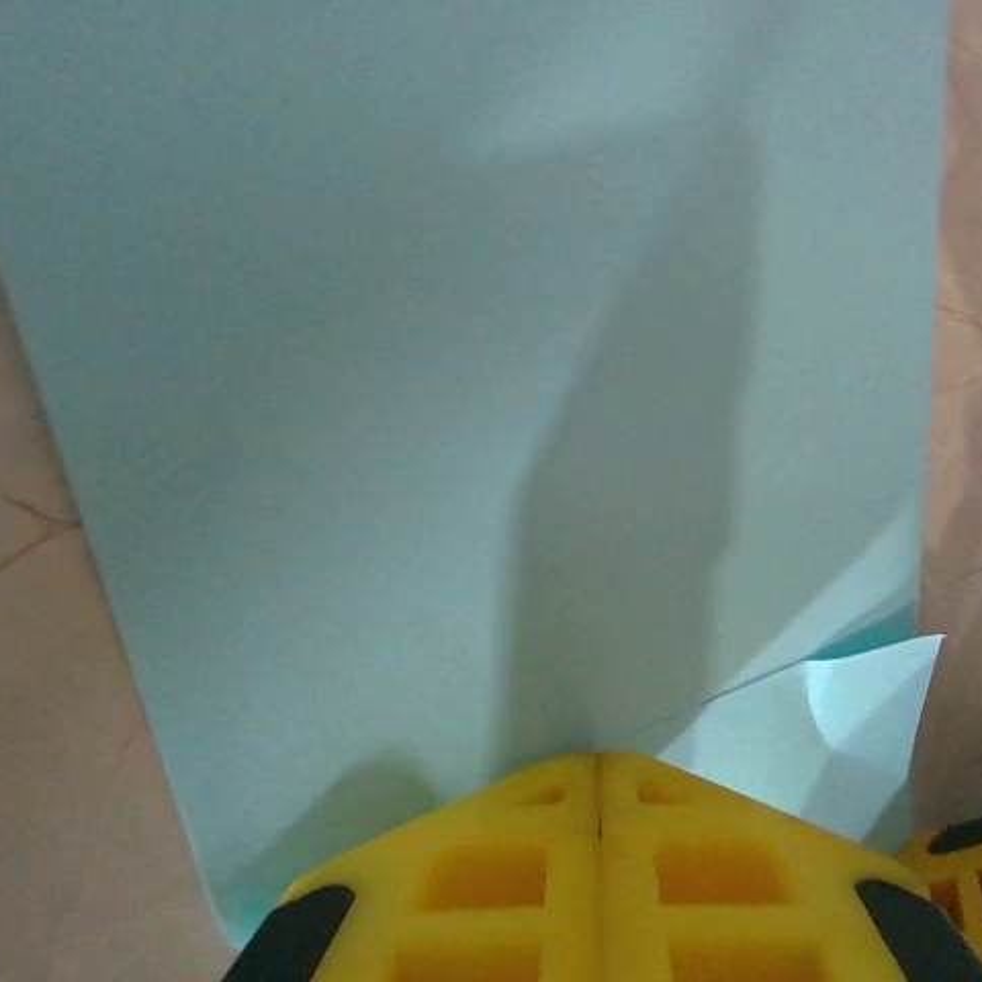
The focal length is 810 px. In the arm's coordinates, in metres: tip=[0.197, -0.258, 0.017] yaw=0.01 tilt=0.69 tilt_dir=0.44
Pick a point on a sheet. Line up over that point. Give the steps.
Sheet: at (461, 369)
Going straight down, the gripper lands at: (584, 787)
Error right in the picture ≈ -0.014 m
Error up in the picture ≈ 0.050 m
Picture right, in the arm's axes = (cos(yaw), sin(yaw)) = (cos(0.01), sin(0.01)) = (1.000, 0.010)
Picture up, in the arm's axes = (-sin(yaw), cos(yaw)) = (-0.010, 1.000)
Move = error right × picture right + error up × picture up = -0.014 × (1.000, 0.010) + 0.050 × (-0.010, 1.000) = (-0.015, 0.050) m
New position = tip + move = (0.197, -0.258) + (-0.015, 0.050) = (0.182, -0.208) m
Length of the move = √((-0.015)² + 0.050²) = 0.052 m
Lined up before the move (within 0.02 m)? 0.052 ≥ 0.02, so no
